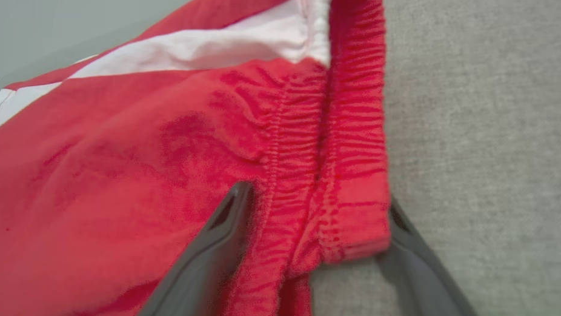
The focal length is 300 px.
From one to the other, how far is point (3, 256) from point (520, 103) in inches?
8.40

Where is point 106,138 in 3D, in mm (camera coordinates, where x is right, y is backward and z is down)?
(-69, -125, -8)

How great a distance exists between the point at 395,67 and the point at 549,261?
92 mm

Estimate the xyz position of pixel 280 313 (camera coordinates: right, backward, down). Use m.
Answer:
(0.000, -0.081, 0.044)

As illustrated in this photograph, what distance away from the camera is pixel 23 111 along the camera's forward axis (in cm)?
18.3

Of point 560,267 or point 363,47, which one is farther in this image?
point 363,47

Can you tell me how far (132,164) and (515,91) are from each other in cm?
14.5

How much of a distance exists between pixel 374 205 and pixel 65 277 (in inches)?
4.27

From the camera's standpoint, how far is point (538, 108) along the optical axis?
0.089 m

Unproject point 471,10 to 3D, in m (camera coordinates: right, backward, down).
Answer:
(0.090, -0.133, -0.070)

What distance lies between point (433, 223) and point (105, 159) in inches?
4.92

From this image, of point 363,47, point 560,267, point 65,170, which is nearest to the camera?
point 560,267

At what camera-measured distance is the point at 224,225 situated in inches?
3.33

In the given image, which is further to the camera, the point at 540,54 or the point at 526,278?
the point at 540,54

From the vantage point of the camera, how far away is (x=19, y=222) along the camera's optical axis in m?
0.141

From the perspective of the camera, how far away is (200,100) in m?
0.110

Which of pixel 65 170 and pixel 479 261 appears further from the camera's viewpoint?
pixel 65 170

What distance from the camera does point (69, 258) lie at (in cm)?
11.2

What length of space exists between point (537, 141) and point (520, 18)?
0.069 m

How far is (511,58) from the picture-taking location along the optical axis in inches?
4.19

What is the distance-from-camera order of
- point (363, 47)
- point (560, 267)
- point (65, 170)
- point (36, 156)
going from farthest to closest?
point (36, 156) > point (65, 170) > point (363, 47) > point (560, 267)

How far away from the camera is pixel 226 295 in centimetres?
8.2

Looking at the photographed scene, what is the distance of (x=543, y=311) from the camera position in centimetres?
6.0
